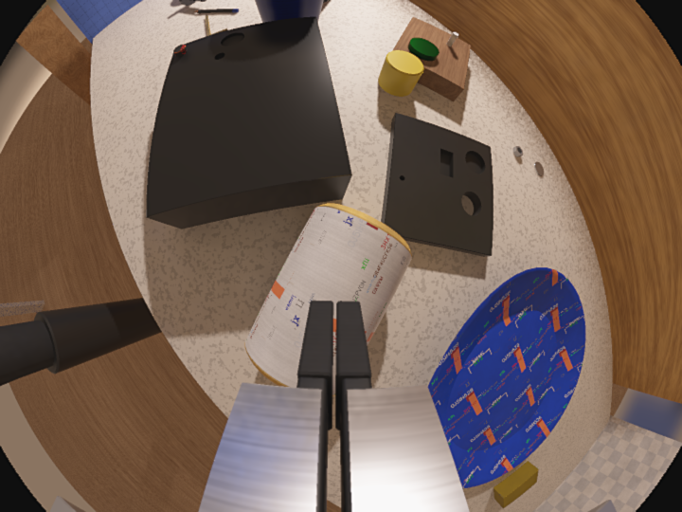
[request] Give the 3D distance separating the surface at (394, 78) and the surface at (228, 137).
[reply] 167 mm
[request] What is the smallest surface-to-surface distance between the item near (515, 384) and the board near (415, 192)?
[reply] 29 mm
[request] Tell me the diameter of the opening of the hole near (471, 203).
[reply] 24 mm
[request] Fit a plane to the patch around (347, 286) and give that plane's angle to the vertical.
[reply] 88 deg
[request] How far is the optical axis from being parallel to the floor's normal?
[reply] 7 deg
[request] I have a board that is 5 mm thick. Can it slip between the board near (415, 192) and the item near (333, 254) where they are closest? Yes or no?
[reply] Yes
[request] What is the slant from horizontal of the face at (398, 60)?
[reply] 0 deg
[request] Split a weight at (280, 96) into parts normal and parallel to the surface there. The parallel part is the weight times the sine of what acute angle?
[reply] 0 deg
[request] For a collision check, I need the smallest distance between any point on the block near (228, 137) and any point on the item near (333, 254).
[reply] 14 mm
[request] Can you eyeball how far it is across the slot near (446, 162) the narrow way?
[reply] 15 mm
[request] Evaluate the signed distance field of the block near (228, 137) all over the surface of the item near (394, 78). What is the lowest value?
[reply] 62 mm
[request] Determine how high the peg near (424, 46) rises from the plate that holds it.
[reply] 9 mm
